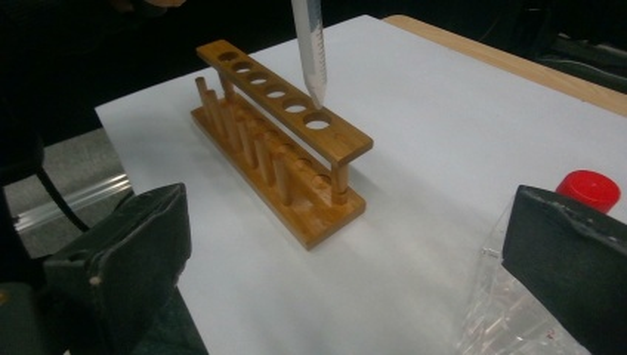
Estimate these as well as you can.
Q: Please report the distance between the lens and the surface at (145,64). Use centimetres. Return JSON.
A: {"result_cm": 90.7}
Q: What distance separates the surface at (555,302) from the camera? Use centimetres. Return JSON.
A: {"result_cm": 6.9}
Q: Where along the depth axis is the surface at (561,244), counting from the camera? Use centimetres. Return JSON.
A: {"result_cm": 6.8}
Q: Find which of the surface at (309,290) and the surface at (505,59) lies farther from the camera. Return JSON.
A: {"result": "surface at (505,59)"}
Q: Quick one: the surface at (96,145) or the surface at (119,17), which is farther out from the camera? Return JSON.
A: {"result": "surface at (96,145)"}
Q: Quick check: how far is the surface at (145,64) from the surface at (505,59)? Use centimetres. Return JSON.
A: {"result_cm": 88.7}
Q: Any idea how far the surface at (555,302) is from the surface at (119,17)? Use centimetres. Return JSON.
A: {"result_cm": 30.9}
